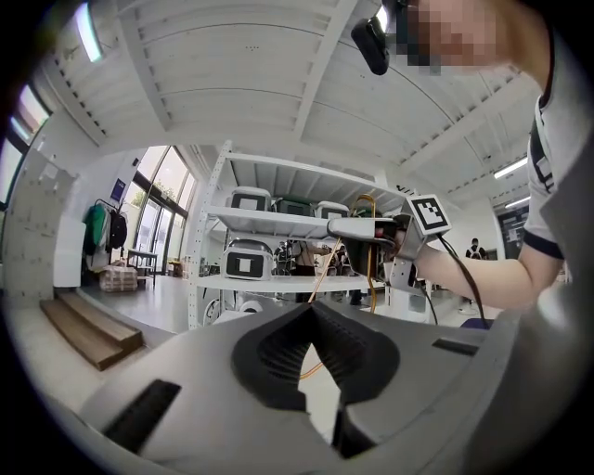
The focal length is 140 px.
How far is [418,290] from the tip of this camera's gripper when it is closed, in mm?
171

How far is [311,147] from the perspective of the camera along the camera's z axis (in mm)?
1646

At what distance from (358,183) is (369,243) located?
40.39 inches

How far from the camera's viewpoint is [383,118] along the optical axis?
1.267 meters

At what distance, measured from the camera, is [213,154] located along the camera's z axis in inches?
146.53

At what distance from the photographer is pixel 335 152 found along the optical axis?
1.726 meters

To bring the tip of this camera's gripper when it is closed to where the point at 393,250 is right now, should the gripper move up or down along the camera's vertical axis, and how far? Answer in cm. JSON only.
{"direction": "up", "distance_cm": 3.1}

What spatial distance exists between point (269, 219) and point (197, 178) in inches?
227.61

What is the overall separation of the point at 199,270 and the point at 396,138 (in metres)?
2.595

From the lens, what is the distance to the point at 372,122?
1.367 metres

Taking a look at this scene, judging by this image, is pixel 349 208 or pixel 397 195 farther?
pixel 349 208

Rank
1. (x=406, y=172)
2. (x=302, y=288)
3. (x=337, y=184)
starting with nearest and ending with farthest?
1. (x=302, y=288)
2. (x=337, y=184)
3. (x=406, y=172)

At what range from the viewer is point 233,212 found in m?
0.742

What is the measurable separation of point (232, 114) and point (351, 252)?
205.7 centimetres

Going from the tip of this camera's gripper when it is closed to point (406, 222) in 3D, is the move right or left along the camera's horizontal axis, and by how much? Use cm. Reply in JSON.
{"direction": "right", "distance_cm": 14.6}

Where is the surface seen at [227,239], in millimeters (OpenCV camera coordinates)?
(-703, 35, 1193)

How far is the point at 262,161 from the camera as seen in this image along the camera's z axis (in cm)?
86.7

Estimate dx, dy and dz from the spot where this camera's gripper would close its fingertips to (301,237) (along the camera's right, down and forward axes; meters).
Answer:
(-0.037, -0.043, 1.255)

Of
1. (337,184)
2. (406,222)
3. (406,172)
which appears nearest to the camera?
(406,222)

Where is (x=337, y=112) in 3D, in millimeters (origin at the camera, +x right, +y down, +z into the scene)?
(388, -1448, 1300)

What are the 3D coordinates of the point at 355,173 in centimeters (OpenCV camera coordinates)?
(106.0, -131.9, 268.5)

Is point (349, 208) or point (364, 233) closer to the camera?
point (364, 233)

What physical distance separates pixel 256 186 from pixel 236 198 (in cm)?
40.5

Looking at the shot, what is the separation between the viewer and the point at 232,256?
2.572 ft

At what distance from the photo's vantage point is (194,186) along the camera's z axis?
440.9 centimetres

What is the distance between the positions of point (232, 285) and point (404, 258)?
2.415 feet

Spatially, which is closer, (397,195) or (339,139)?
(397,195)
